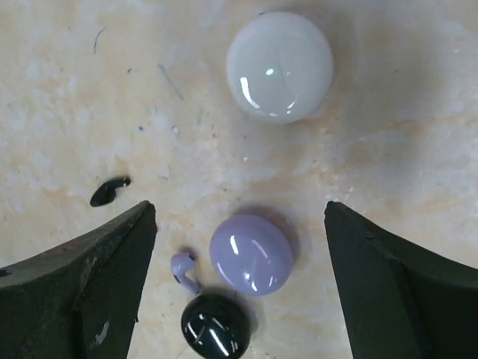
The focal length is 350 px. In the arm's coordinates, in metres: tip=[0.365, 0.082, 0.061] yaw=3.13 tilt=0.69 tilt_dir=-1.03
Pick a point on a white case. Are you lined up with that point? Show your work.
White case: pixel (279, 67)
Where the gripper would land if lowered vertically: (277, 173)
Error right in the image ≈ 0.007 m
Error up in the image ≈ 0.057 m
Image right, in the arm's axes = (cos(yaw), sin(yaw)) = (cos(3.13), sin(3.13)) = (-1.000, 0.012)
Image up, in the arm's axes = (-sin(yaw), cos(yaw)) = (-0.012, -1.000)
Move = error right × image right + error up × image up = 0.007 × (-1.000, 0.012) + 0.057 × (-0.012, -1.000) = (-0.008, -0.057) m
New position = tip + move = (0.365, 0.082) + (-0.008, -0.057) = (0.357, 0.025) m
Distance to move = √((-0.008)² + (-0.057)²) = 0.058 m
Lined up (within 0.02 m)? 0.058 ≥ 0.02, so no
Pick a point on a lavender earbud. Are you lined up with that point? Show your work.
Lavender earbud: pixel (183, 269)
Where the gripper would land if lowered vertically: (277, 173)
Error right in the image ≈ -0.060 m
Error up in the image ≈ -0.075 m
Image right, in the arm's axes = (cos(yaw), sin(yaw)) = (cos(3.13), sin(3.13)) = (-1.000, 0.012)
Image up, in the arm's axes = (-sin(yaw), cos(yaw)) = (-0.012, -1.000)
Move = error right × image right + error up × image up = -0.060 × (-1.000, 0.012) + (-0.075) × (-0.012, -1.000) = (0.061, 0.074) m
New position = tip + move = (0.365, 0.082) + (0.061, 0.074) = (0.426, 0.156) m
Distance to move = √(0.061² + 0.074²) = 0.096 m
Lined up (within 0.02 m)? 0.096 ≥ 0.02, so no
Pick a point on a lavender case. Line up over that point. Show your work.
Lavender case: pixel (252, 254)
Where the gripper would land if lowered vertically: (277, 173)
Error right in the image ≈ -0.007 m
Error up in the image ≈ -0.043 m
Image right, in the arm's axes = (cos(yaw), sin(yaw)) = (cos(3.13), sin(3.13)) = (-1.000, 0.012)
Image up, in the arm's axes = (-sin(yaw), cos(yaw)) = (-0.012, -1.000)
Move = error right × image right + error up × image up = -0.007 × (-1.000, 0.012) + (-0.043) × (-0.012, -1.000) = (0.008, 0.043) m
New position = tip + move = (0.365, 0.082) + (0.008, 0.043) = (0.373, 0.125) m
Distance to move = √(0.008² + 0.043²) = 0.044 m
Lined up before the move (within 0.02 m)? 0.044 ≥ 0.02, so no
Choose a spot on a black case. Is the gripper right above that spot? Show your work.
Black case: pixel (216, 327)
Where the gripper would land if lowered vertically: (277, 173)
Error right in the image ≈ -0.033 m
Error up in the image ≈ -0.105 m
Image right, in the arm's axes = (cos(yaw), sin(yaw)) = (cos(3.13), sin(3.13)) = (-1.000, 0.012)
Image up, in the arm's axes = (-sin(yaw), cos(yaw)) = (-0.012, -1.000)
Move = error right × image right + error up × image up = -0.033 × (-1.000, 0.012) + (-0.105) × (-0.012, -1.000) = (0.034, 0.105) m
New position = tip + move = (0.365, 0.082) + (0.034, 0.105) = (0.399, 0.187) m
Distance to move = √(0.034² + 0.105²) = 0.110 m
Lined up (within 0.02 m)? 0.110 ≥ 0.02, so no
